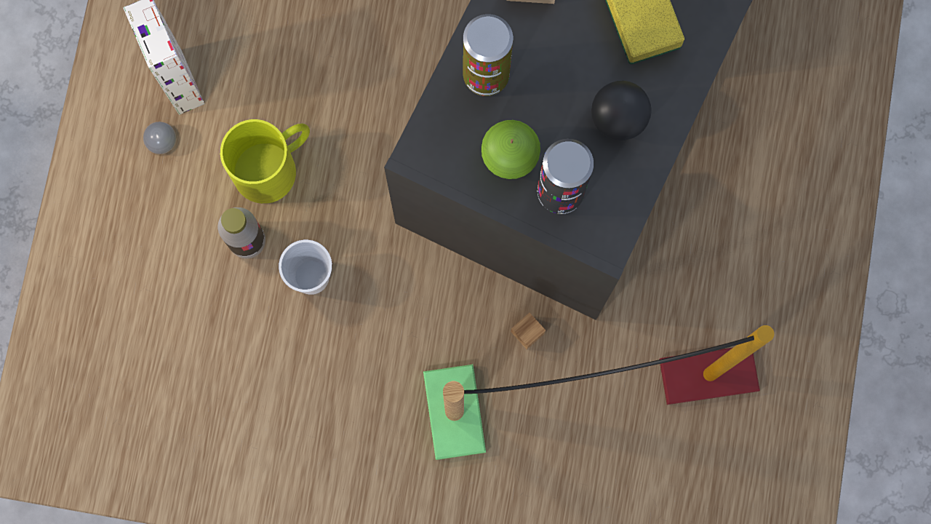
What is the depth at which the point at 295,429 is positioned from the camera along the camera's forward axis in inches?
79.23

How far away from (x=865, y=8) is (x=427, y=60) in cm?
60.0

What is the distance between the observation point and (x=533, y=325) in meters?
2.007

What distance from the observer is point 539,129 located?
177.3cm

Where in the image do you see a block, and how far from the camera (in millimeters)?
[528,330], 2005 millimeters

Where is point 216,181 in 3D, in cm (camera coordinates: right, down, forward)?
(-33.1, -10.7, 207.3)

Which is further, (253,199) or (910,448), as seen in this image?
(910,448)

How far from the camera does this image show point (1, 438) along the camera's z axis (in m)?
2.010

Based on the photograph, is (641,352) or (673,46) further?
(641,352)

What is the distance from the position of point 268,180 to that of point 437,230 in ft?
0.725

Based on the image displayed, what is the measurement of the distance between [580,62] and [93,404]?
0.773m

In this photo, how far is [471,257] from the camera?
6.685 ft

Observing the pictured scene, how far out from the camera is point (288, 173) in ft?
6.604

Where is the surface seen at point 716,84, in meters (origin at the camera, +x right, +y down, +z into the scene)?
(0.337, -0.239, 2.100)

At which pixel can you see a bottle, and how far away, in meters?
[241,232], 1.949 meters

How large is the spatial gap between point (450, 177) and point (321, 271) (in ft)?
1.145

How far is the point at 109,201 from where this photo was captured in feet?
6.784

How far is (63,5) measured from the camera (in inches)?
119.25

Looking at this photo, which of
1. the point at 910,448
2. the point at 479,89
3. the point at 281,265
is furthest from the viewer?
the point at 910,448
